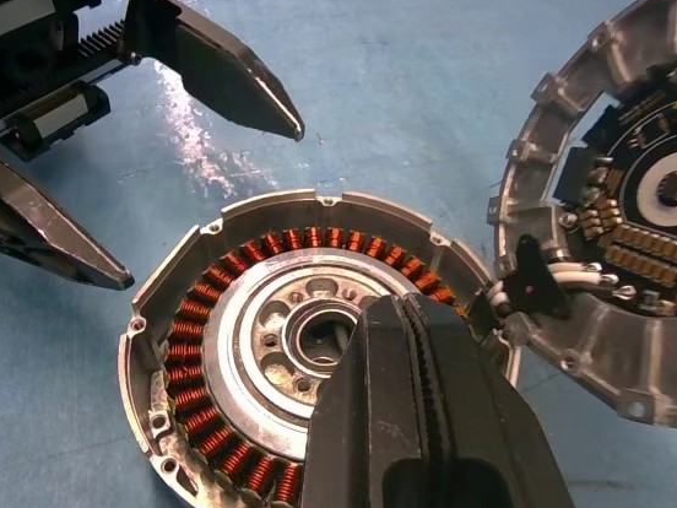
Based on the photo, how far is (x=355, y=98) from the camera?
23.4 cm

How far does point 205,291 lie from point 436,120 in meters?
0.144

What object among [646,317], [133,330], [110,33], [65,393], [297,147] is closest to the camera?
[646,317]

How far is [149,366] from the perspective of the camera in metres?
0.123

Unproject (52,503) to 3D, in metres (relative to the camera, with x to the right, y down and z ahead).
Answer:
(-0.072, 0.062, 0.120)

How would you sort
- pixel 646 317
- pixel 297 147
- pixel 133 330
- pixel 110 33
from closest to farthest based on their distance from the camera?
pixel 646 317, pixel 133 330, pixel 110 33, pixel 297 147

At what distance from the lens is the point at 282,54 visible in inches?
9.99

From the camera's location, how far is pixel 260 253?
142 mm

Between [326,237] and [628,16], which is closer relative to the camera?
[628,16]

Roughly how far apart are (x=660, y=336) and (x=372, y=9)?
0.261 metres

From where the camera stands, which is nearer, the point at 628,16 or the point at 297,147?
the point at 628,16

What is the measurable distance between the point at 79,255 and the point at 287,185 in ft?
0.298

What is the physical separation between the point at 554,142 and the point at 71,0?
149 mm

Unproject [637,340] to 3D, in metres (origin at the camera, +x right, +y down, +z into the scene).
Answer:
(0.059, 0.017, 0.093)

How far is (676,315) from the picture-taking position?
90 millimetres

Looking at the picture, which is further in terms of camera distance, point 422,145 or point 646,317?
point 422,145

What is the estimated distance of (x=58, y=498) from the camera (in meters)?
0.121

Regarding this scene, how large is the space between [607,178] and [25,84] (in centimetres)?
17.1

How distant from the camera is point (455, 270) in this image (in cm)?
14.0

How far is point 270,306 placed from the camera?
13.0 centimetres

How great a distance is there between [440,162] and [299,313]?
0.365ft

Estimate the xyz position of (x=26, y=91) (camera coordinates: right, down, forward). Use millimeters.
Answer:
(-99, -52, 154)

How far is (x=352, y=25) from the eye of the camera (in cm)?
27.7
